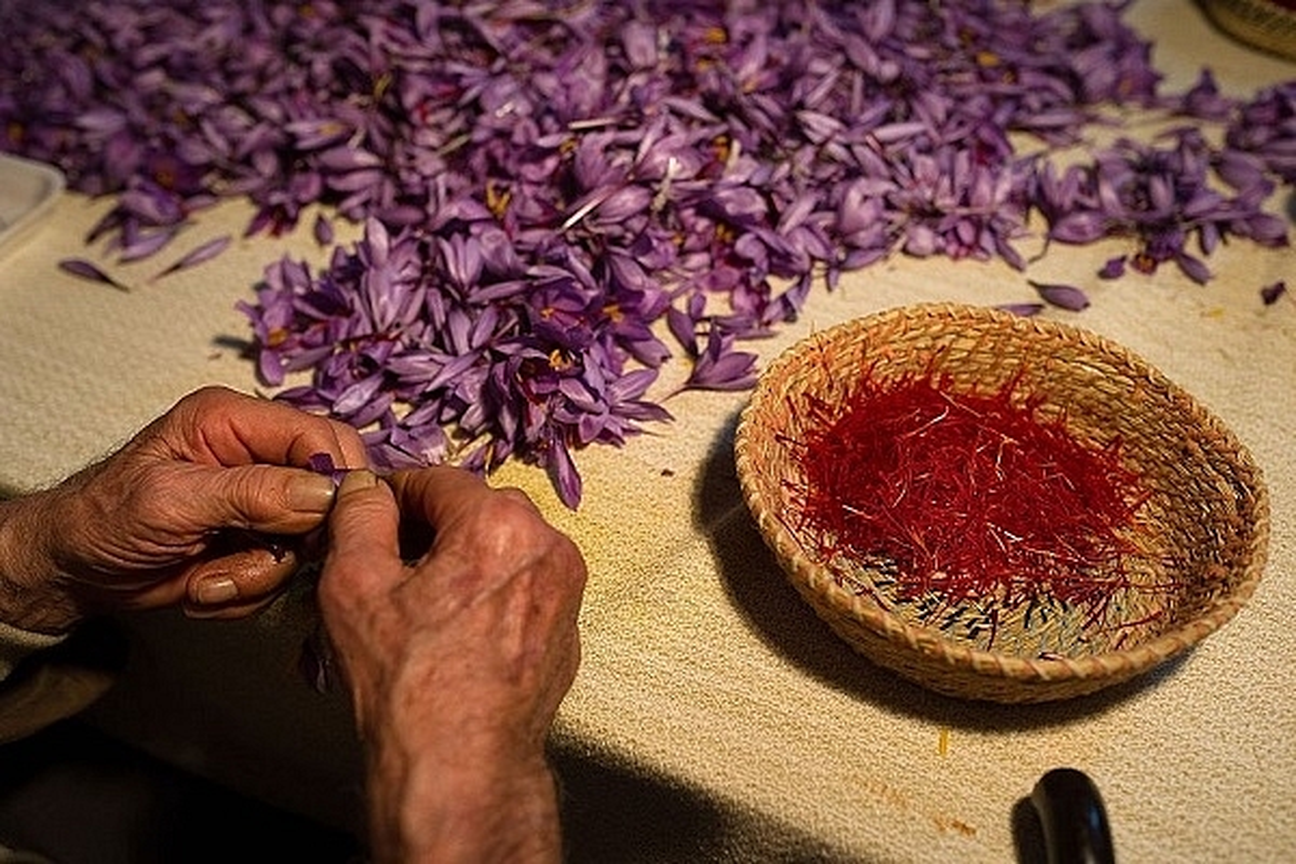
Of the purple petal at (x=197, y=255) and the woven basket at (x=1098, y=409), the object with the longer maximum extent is the woven basket.
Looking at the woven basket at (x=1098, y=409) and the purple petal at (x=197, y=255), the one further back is the purple petal.
